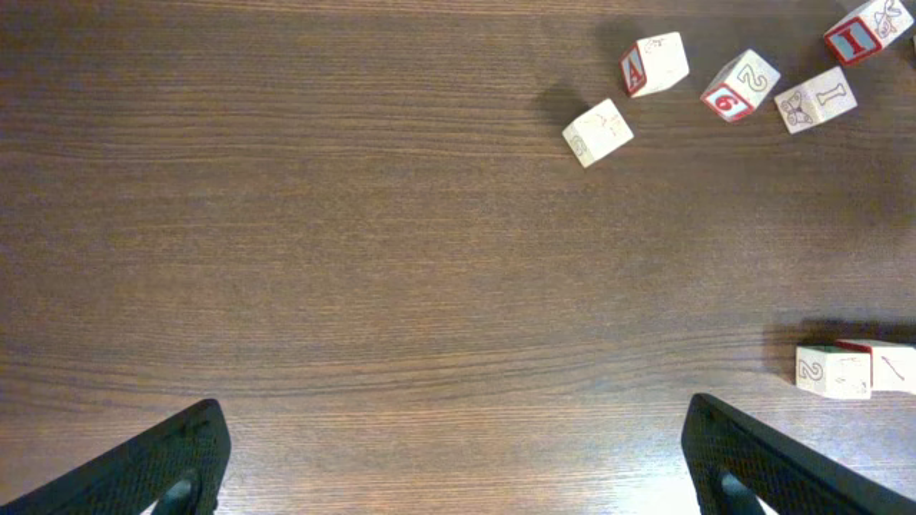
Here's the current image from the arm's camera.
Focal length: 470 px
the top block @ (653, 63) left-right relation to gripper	Right.
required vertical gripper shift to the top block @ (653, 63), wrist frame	Up: 0.05 m.
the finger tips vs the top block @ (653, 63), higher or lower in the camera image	Lower.
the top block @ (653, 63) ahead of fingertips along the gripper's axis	0.27 m.
